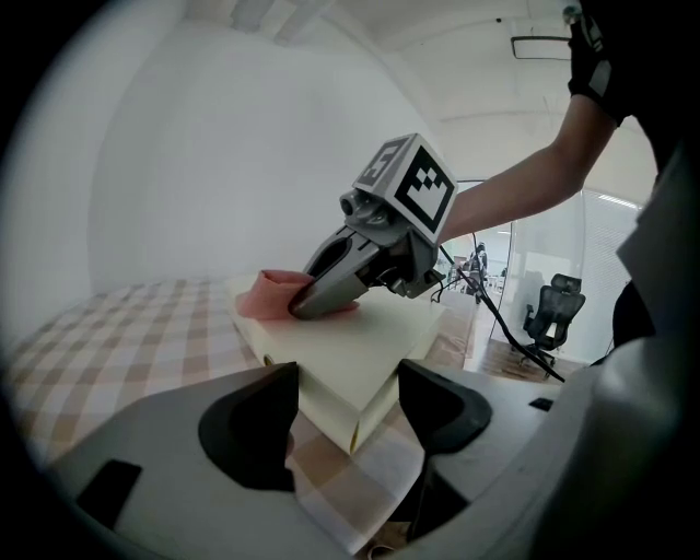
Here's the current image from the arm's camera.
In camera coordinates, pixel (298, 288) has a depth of 15 cm.
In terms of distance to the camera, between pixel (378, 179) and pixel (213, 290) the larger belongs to pixel (213, 290).
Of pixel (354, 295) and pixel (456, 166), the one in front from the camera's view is pixel (354, 295).
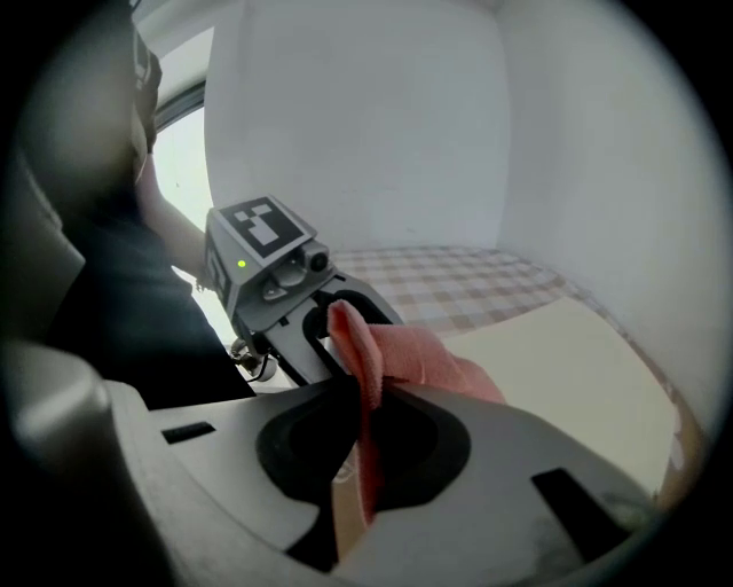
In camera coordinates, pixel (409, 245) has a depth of 62 cm.
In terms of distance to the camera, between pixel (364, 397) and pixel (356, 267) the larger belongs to pixel (356, 267).
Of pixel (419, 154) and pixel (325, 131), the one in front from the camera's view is pixel (325, 131).
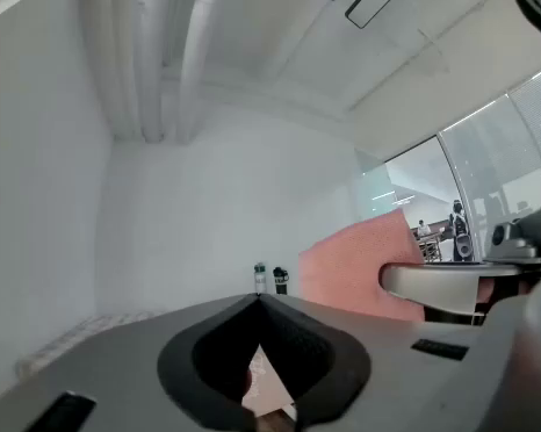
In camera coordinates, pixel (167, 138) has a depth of 104 cm.
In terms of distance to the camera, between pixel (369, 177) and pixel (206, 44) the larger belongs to pixel (369, 177).
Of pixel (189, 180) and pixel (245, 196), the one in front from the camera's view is pixel (189, 180).
